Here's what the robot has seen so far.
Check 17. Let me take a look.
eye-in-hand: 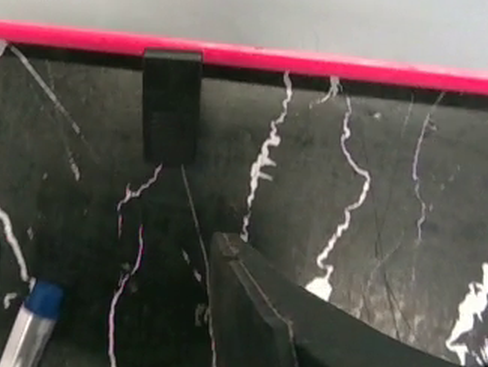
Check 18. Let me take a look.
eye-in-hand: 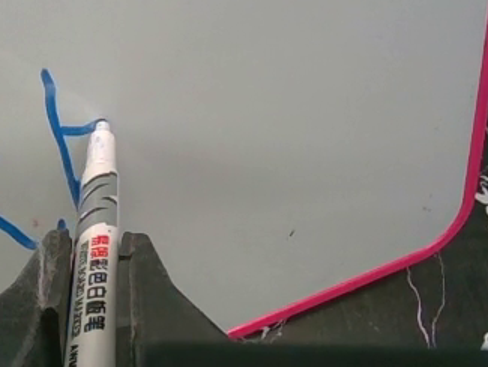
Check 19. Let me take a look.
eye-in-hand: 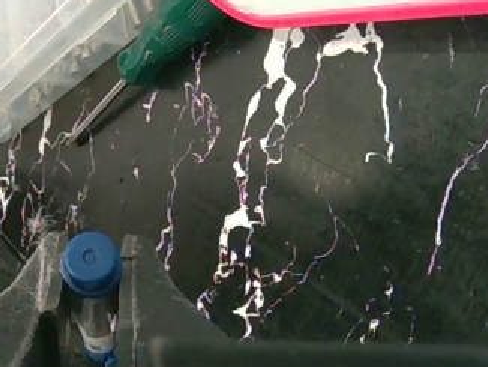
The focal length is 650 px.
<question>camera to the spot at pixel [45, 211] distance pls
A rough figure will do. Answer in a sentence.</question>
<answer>The depth is 15 inches.</answer>
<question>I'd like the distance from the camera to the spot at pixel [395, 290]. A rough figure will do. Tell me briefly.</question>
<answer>Maybe 9 inches.</answer>
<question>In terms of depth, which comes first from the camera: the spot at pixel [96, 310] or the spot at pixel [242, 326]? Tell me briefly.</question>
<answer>The spot at pixel [96, 310], it seems.</answer>
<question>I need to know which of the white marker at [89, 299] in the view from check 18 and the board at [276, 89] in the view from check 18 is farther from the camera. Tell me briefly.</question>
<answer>Farther: the board</answer>
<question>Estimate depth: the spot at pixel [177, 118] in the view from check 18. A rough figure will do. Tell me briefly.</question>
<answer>8 inches, roughly.</answer>
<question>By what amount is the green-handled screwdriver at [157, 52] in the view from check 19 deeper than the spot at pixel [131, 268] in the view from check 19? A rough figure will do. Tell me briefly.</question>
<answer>Close to 7 inches.</answer>
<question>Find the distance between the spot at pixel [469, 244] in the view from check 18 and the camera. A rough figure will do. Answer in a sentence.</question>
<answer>The camera is 13 inches from the spot at pixel [469, 244] in the view from check 18.</answer>
